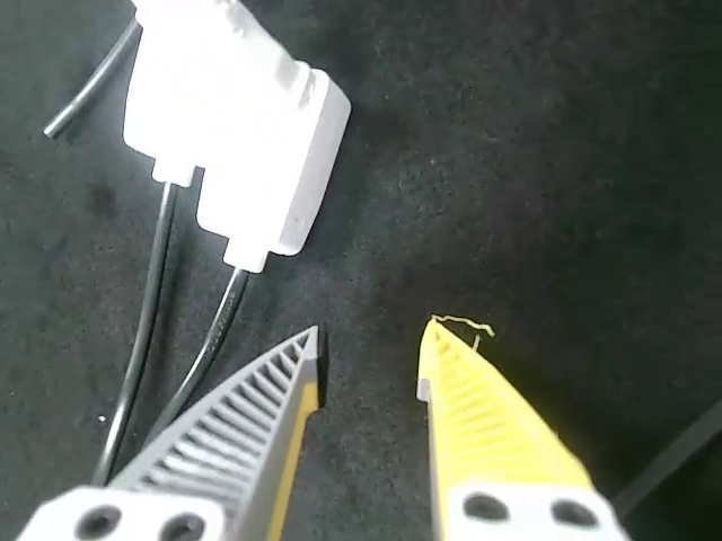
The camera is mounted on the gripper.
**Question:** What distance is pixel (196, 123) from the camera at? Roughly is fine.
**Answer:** About 0.14 metres

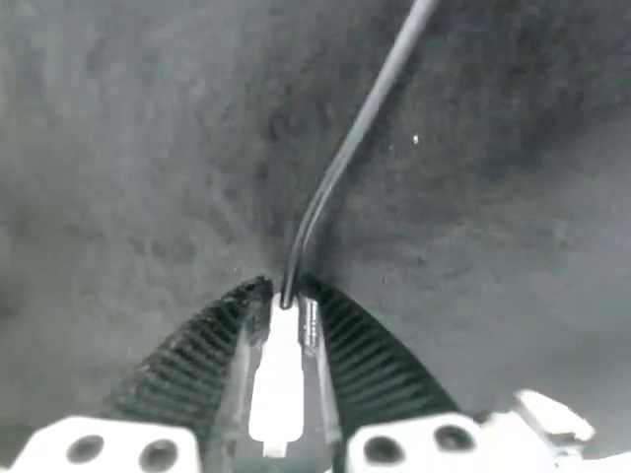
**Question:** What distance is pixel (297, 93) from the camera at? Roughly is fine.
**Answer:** About 0.09 metres

